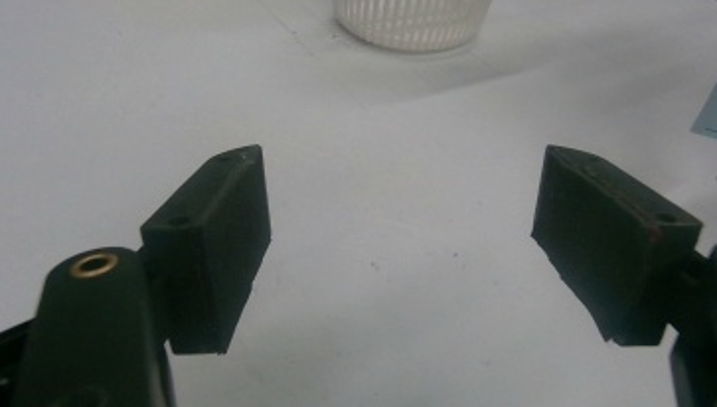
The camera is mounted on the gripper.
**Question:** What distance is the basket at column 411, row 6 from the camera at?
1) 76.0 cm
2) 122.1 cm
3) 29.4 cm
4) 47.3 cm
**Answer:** 3

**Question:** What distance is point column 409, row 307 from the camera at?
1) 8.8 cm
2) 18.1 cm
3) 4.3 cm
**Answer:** 2

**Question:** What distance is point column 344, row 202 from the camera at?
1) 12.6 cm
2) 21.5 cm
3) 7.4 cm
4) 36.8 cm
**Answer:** 2

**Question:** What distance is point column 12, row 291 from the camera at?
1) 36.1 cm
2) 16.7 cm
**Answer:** 2

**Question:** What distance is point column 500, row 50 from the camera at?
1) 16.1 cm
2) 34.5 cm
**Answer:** 2

